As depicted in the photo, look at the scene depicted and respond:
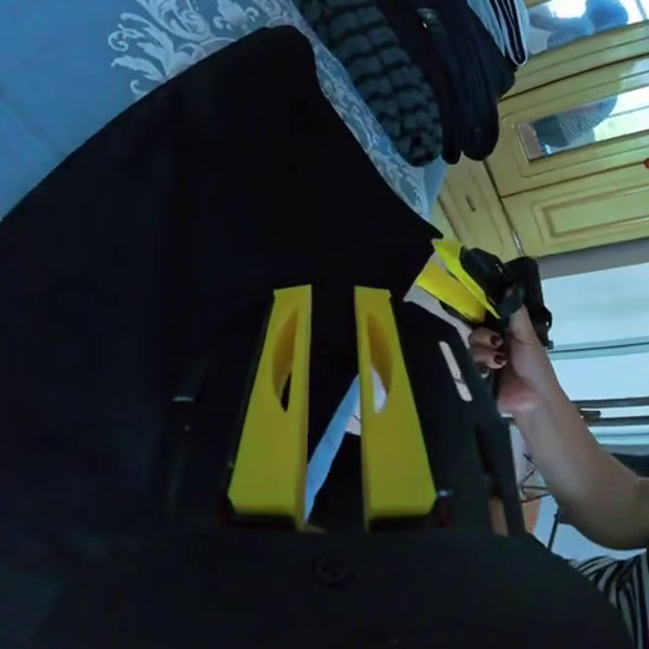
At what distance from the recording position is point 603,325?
5.467 feet

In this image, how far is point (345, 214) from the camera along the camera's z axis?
0.36 metres

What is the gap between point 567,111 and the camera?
105.0 centimetres

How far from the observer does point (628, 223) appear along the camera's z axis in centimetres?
125.1

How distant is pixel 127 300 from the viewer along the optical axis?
0.20 metres

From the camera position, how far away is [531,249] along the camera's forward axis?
1650 millimetres

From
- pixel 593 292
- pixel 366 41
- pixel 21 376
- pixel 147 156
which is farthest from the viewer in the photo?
pixel 593 292

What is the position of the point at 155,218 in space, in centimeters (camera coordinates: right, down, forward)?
(-11.8, -7.2, 22.0)

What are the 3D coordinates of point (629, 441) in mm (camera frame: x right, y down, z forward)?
(2720, 1098, 2336)

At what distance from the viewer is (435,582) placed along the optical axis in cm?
4.7

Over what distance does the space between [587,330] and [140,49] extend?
2.34 m

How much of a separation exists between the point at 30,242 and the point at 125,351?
0.295ft

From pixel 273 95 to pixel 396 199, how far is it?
0.20 metres

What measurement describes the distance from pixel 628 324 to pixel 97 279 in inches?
91.72

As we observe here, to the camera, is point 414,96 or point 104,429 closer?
point 104,429

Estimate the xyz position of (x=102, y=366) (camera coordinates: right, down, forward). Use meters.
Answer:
(-0.135, 0.027, 0.190)

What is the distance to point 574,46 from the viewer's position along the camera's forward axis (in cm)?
83.5

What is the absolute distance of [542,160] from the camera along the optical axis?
1262 millimetres

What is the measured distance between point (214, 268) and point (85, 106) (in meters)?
0.16

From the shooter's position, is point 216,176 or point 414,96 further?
point 414,96

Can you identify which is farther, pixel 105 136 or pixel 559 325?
pixel 559 325

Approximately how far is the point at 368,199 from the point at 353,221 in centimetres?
4.2

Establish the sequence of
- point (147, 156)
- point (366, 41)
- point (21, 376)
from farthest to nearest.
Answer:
1. point (366, 41)
2. point (147, 156)
3. point (21, 376)
